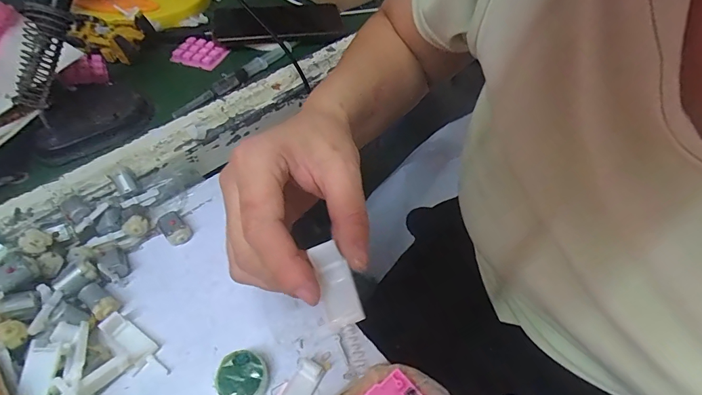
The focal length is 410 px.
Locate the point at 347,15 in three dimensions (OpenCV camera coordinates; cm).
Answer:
(-0.5, -26.1, 58.8)

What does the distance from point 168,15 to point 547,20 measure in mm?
503

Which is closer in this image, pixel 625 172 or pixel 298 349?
pixel 625 172

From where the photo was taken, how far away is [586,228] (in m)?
0.217

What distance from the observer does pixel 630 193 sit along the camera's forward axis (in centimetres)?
20.0

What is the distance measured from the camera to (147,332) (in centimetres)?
30.2

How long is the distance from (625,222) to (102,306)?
0.337 metres

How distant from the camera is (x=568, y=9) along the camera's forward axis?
0.642 ft

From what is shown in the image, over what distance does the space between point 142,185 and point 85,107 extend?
0.124 metres

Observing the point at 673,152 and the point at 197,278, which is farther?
the point at 197,278

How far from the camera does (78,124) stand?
40.5cm

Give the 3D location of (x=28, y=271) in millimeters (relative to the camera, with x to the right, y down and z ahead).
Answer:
(-228, 52, 288)

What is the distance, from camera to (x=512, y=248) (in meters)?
0.254

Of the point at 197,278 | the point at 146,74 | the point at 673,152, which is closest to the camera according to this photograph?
the point at 673,152

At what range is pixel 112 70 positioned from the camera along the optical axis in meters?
0.483

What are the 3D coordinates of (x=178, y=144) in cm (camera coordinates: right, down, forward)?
(-17.0, -5.2, 40.2)

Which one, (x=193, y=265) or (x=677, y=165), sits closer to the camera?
(x=677, y=165)

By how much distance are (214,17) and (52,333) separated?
1.401ft

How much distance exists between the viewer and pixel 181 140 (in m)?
0.403

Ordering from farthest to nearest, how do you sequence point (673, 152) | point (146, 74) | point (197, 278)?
1. point (146, 74)
2. point (197, 278)
3. point (673, 152)

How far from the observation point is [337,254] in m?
0.206

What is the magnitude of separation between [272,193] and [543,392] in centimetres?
39.1

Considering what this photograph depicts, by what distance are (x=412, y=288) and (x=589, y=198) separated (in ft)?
1.075
